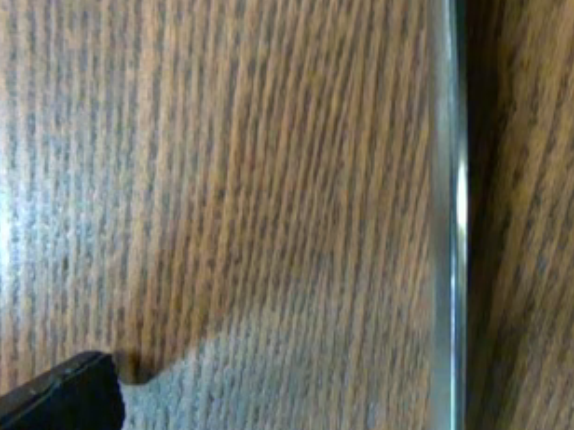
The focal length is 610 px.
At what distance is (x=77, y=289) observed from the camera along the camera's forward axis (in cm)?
10.3

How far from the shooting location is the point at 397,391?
10.0cm

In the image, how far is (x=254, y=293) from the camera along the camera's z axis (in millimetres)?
97

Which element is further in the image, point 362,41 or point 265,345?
point 265,345

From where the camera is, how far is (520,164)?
0.078m

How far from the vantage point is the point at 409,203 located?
8.5cm

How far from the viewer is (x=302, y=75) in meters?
0.080

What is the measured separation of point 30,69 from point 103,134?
0.012 meters

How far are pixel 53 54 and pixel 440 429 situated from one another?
0.082 m

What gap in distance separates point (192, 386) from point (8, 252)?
0.116ft

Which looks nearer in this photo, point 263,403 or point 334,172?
point 334,172

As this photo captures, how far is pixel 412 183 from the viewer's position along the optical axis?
3.27 inches

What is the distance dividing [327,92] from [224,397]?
0.056 metres

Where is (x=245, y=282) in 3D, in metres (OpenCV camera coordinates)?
(-0.006, 0.010, 0.096)

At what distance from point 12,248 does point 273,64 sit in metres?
0.051

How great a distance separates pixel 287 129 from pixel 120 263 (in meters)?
0.035

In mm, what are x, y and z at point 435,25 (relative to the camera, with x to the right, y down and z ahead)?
(18, -24, 72)

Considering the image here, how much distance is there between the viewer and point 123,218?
96mm

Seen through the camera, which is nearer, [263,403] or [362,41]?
[362,41]

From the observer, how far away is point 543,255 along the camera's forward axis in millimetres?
84

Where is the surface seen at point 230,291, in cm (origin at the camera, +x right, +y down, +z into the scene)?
(-0.8, 1.2, 9.8)
